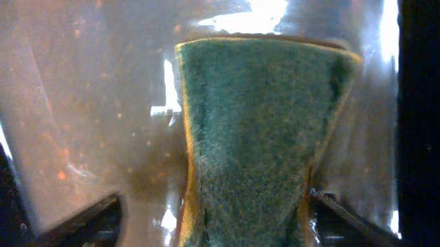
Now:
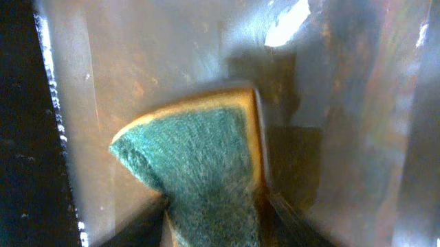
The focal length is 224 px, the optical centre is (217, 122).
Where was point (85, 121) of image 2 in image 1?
[29, 132]
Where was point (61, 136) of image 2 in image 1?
[6, 152]
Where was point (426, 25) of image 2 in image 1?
out of view
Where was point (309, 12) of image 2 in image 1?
out of view
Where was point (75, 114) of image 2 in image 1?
[17, 127]
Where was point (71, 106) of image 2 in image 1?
[12, 118]
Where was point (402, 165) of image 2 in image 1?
[349, 133]
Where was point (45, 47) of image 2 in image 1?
out of view
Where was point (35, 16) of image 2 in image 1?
out of view
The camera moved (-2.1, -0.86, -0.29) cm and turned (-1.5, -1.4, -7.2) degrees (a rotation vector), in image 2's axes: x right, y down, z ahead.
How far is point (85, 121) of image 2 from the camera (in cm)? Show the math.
In image 1: (29, 132)
Lens distortion: small
Without the rotation = (29, 132) rotated by (1.5, 1.4, 7.2) degrees = (39, 103)
Shift in x = 39 - 85 = -46 px
Pixels from centre = 39 - 217 = -178 px
Depth = (focal length * move right - pixels from centre * move ahead) / shift = (224 * (-2.1) - (-178) * (-0.29)) / (-46) = (-470.4 - 51.62) / (-46) = -522.02 / (-46) = 11.3 cm
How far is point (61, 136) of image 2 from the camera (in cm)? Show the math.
In image 1: (6, 152)
Lens distortion: small
Without the rotation = (6, 152) rotated by (1.5, 1.4, 7.2) degrees = (15, 120)
Shift in x = 15 - 61 = -46 px
Pixels from centre = 15 - 217 = -202 px
Depth = (focal length * move right - pixels from centre * move ahead) / shift = (224 * (-2.1) - (-202) * (-0.29)) / (-46) = (-470.4 - 58.58) / (-46) = -528.98 / (-46) = 11.5 cm
